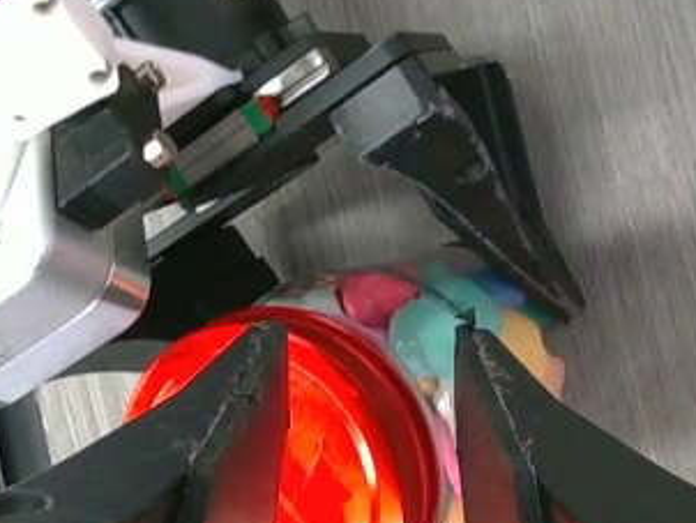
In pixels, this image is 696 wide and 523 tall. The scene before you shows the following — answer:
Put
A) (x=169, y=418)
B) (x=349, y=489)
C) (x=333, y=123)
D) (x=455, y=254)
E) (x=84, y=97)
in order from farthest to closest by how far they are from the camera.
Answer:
1. (x=455, y=254)
2. (x=333, y=123)
3. (x=349, y=489)
4. (x=84, y=97)
5. (x=169, y=418)

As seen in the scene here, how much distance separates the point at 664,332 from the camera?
0.865ft

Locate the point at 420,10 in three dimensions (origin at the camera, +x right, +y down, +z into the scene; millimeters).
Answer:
(23, -80, 286)

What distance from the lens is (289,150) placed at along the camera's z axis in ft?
0.64

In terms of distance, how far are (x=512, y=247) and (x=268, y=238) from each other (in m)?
0.11

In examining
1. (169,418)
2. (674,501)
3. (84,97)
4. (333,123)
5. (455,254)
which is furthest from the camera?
(455,254)

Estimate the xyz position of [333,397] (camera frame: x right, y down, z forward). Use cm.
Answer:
(-0.3, 2.4, 16.0)

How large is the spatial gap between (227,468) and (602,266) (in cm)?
19.9

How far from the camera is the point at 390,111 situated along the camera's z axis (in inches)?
6.92

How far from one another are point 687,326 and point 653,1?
0.313 ft

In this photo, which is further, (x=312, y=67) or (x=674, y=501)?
(x=312, y=67)

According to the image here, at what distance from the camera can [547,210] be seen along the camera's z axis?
0.27 m

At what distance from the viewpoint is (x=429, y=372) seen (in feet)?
0.65

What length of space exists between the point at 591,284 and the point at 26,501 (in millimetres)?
218

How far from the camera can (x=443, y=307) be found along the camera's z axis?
0.21 meters

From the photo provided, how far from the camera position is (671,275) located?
0.26 metres

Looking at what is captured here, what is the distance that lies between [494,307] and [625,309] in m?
0.06

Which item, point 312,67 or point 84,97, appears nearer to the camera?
point 84,97

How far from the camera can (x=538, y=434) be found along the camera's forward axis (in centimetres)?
9.8

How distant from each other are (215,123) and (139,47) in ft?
0.08

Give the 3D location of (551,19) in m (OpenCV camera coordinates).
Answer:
(0.062, -0.073, 0.270)

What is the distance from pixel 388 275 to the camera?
226 millimetres
